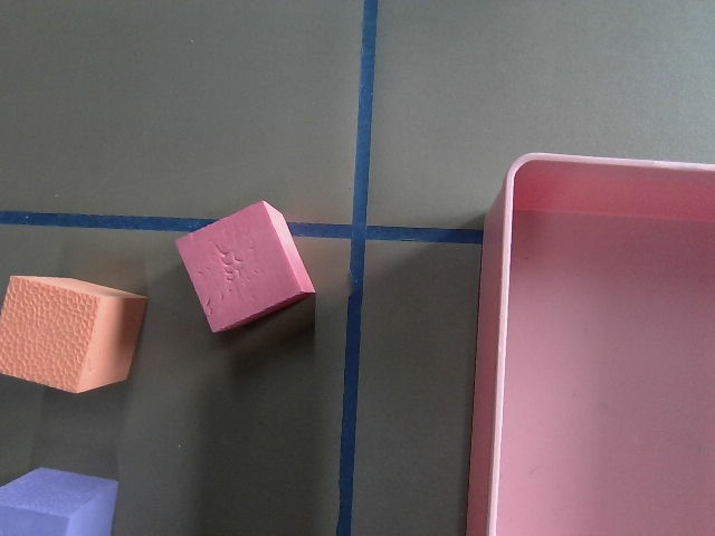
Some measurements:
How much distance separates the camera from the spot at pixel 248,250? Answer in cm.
31.3 cm
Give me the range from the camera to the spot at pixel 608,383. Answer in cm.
35.0 cm
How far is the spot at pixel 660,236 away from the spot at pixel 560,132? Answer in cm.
9.9 cm
